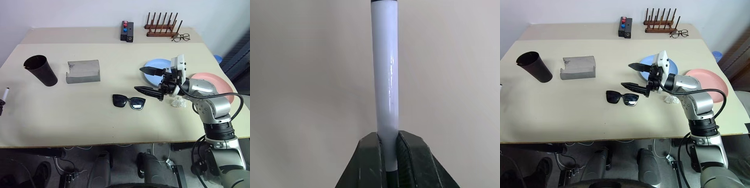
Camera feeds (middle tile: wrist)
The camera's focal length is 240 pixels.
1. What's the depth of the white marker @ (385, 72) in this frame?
0.089 m.
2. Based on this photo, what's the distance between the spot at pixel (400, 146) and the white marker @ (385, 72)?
0.028 m.
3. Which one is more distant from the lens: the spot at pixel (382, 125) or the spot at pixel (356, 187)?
The spot at pixel (382, 125).
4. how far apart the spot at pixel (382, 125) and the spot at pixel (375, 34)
0.034 m.
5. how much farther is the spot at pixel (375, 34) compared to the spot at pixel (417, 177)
0.022 m.
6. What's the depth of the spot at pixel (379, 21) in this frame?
0.085 m.
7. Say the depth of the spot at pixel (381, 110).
0.092 m.
